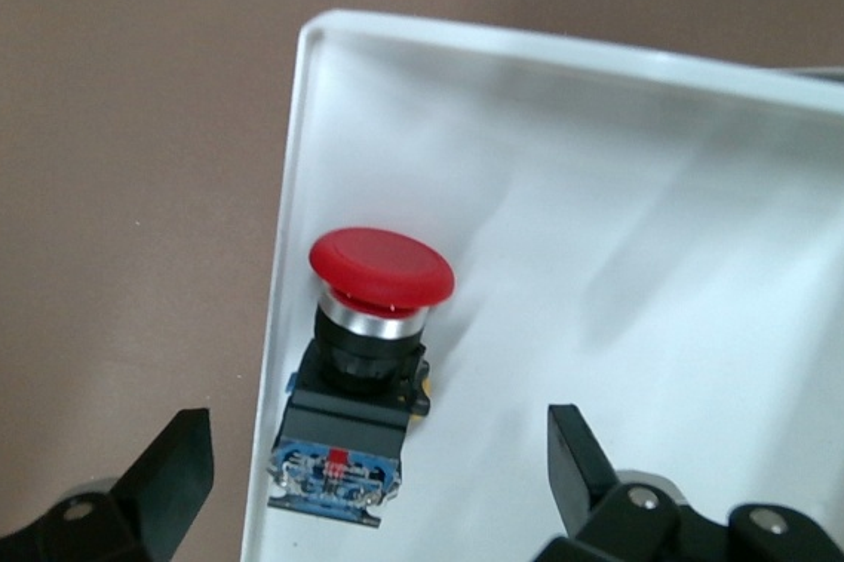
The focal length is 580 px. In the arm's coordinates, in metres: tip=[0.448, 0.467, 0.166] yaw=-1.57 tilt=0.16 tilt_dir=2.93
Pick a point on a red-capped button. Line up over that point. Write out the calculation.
Red-capped button: pixel (376, 269)
Where the gripper would land: (391, 328)
Gap right in the image ≈ -0.006 m
Gap up in the image ≈ 0.022 m
Image right, in the arm's axes = (cos(yaw), sin(yaw)) = (cos(-1.57), sin(-1.57)) = (0.001, -1.000)
Image up, in the arm's axes = (-sin(yaw), cos(yaw)) = (1.000, 0.001)
Move = gap right · image right + gap up · image up = -0.006 · (0.001, -1.000) + 0.022 · (1.000, 0.001) = (0.022, 0.006) m
Goal = tip + move = (0.448, 0.467) + (0.022, 0.006) = (0.470, 0.473) m
Distance to move = √(0.022² + 0.006²) = 0.023 m
Lined up before the move (within 0.02 m)? 0.023 ≥ 0.02, so no
